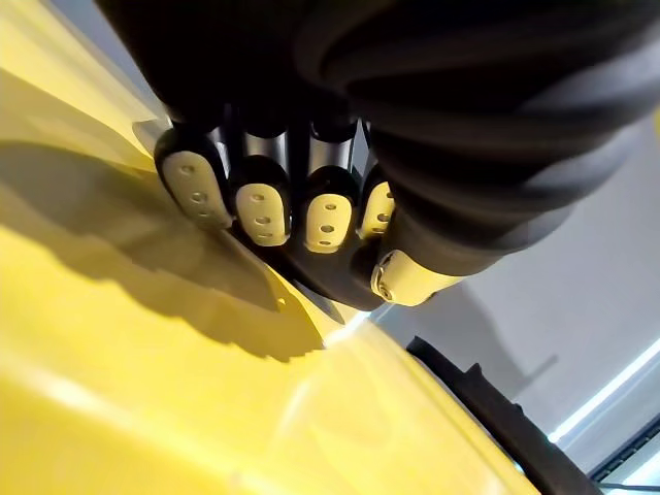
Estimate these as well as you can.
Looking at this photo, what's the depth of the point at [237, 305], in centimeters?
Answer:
About 11.9 cm from the camera.
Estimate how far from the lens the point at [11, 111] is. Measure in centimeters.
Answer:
11.3 cm.
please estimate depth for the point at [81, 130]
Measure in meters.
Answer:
It's 0.148 m away.
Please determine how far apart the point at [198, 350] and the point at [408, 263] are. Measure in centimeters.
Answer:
About 6.5 cm, straight-line.
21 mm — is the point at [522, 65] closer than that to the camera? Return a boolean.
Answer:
false
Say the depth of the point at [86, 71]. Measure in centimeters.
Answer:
Depth: 23.1 cm.
